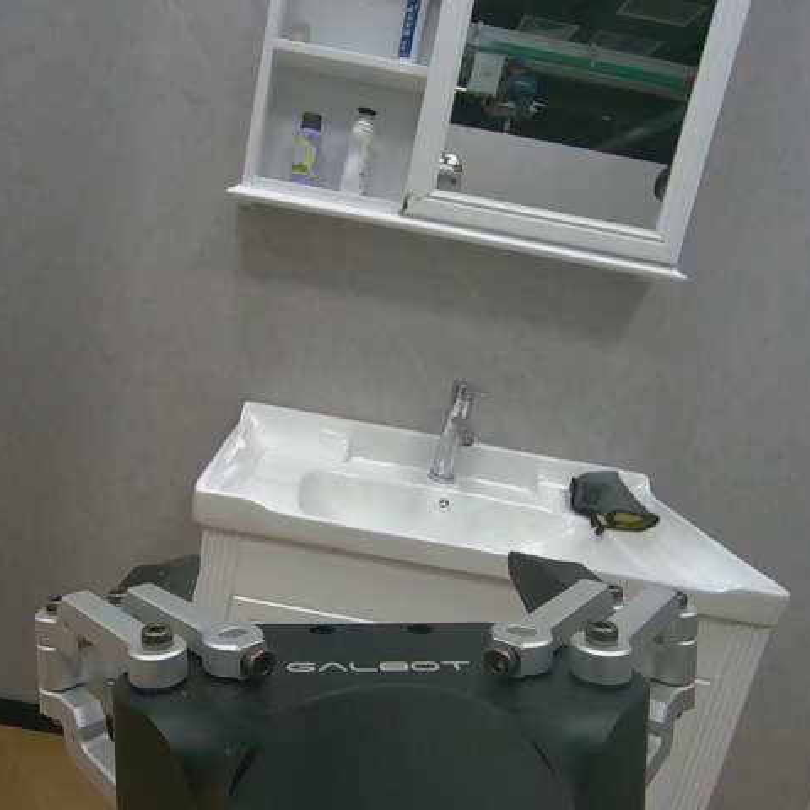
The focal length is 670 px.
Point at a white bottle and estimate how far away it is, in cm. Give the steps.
Location: (355, 176)
Edge pixels: (351, 193), (368, 109)
Apparent span = √((368 − 351)² + (193 − 109)²) = 86 px
Physical span ≈ 14.2 cm
Distance from the camera = focal length × physical span / apparent span = 670 × 14.2 / 86 = 110.6 cm
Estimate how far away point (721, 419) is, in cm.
128.6
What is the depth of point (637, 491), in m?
1.271
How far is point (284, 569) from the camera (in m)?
0.880
